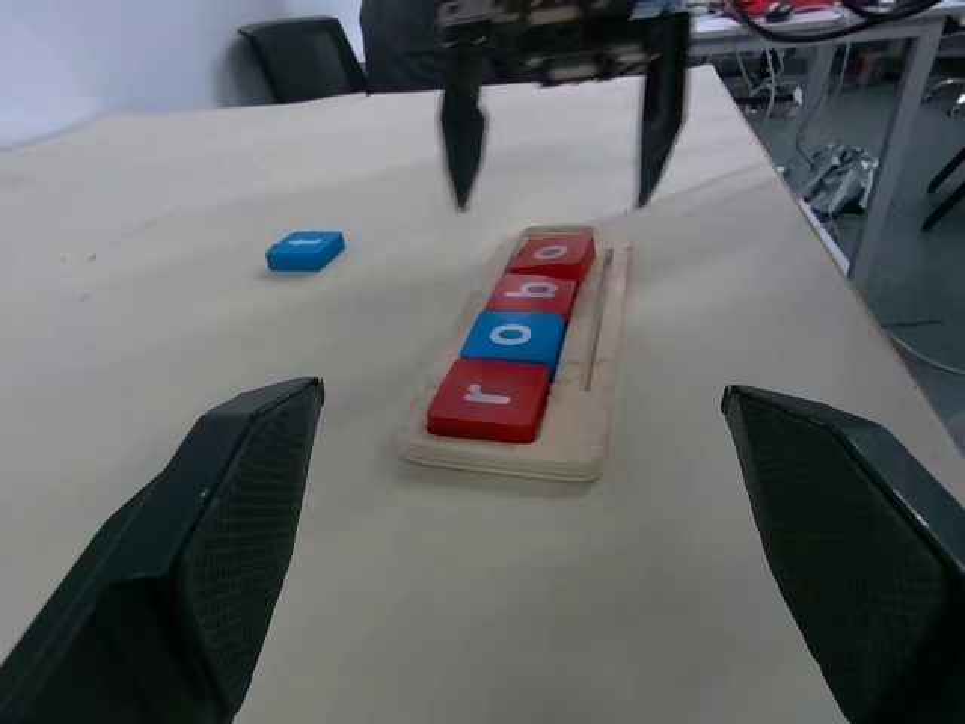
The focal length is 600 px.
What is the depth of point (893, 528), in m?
0.062
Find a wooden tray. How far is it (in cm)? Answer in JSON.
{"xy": [567, 451], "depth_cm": 15.6}
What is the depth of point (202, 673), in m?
0.062
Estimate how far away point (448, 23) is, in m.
0.227
